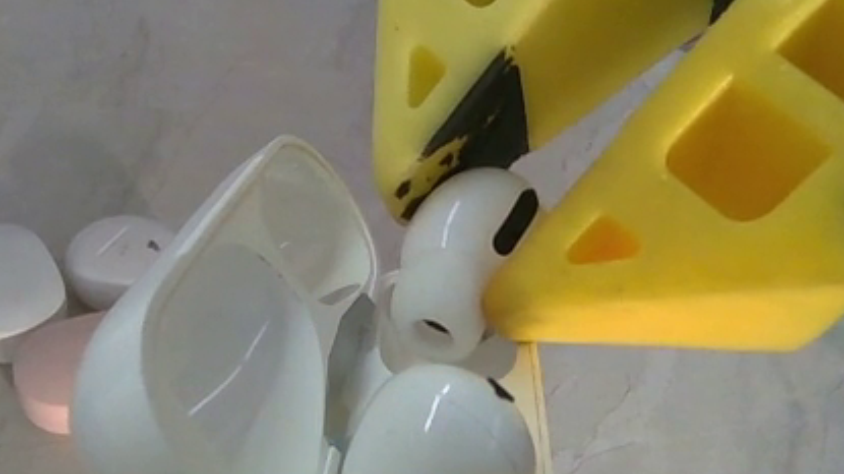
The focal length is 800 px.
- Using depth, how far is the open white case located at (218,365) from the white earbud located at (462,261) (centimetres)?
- 3 centimetres
